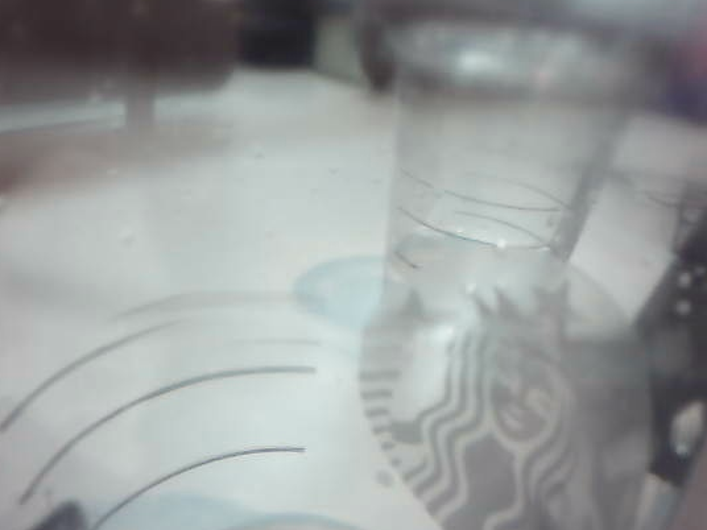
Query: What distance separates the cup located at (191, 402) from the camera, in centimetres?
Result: 21.3 cm.
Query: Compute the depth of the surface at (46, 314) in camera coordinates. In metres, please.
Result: 0.253 m.
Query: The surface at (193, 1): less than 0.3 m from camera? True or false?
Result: False.
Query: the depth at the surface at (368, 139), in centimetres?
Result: 56.9 cm.
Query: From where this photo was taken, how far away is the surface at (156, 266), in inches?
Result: 11.7 in.
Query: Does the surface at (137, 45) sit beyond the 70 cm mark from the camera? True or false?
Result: False.
